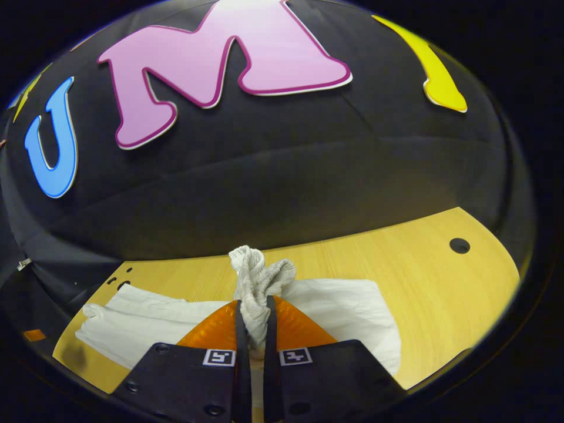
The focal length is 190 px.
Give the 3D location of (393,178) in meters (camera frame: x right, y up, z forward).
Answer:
(0.220, 0.071, 0.316)

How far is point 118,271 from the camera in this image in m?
0.448

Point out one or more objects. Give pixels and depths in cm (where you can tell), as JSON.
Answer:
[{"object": "black cloth wall", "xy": [287, 176], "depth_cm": 29.9}, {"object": "trousers", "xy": [257, 282]}]

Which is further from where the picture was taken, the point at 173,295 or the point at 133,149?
the point at 173,295

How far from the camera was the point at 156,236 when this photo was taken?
0.379 meters

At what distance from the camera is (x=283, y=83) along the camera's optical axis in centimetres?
19.7

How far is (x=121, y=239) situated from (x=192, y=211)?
30.0 centimetres

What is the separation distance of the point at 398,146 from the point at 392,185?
90mm

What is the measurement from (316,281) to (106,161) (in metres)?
0.441

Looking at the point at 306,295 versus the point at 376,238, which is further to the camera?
the point at 376,238

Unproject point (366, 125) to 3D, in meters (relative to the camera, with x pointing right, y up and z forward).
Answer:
(0.136, 0.149, 0.245)

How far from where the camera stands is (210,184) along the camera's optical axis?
29.6cm

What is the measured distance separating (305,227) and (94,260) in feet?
2.567

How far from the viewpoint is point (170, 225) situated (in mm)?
354

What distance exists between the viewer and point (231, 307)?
0.113m

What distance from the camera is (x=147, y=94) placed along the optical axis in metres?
0.168

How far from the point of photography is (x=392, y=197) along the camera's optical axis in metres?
0.348

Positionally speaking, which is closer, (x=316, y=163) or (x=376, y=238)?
(x=316, y=163)
